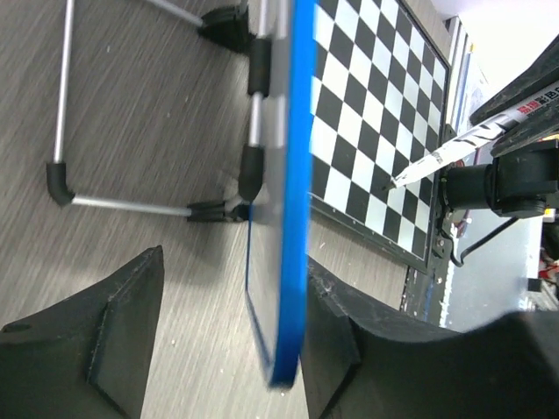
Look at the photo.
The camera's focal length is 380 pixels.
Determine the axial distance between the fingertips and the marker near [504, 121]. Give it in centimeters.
About 5.8 centimeters, forward only.
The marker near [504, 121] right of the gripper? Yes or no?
Yes
